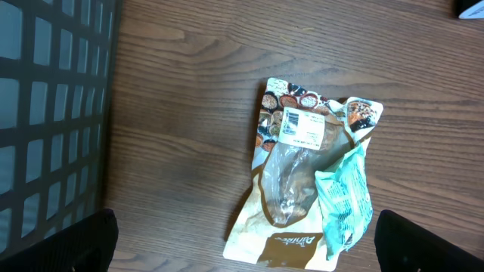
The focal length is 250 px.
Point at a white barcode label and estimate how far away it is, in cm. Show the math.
Location: (301, 133)
Opposite edges: (281, 124), (323, 132)
Span in the image = sqrt((323 - 281)**2 + (132 - 124)**2) = 43 px
Actual span ~ 4.9 cm
Depth = focal length * actual span / span in the image = 250 * 4.9 / 43 = 28.5 cm
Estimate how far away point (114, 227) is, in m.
0.095
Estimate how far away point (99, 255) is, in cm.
8.4
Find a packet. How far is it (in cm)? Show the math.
Location: (293, 231)
Opposite edges: (252, 168), (368, 197)
Span in the image = sqrt((368 - 252)**2 + (197 - 168)**2) = 120 px
Actual span ~ 13.8 cm
Depth = focal length * actual span / span in the image = 250 * 13.8 / 120 = 28.8 cm
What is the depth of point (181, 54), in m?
0.286
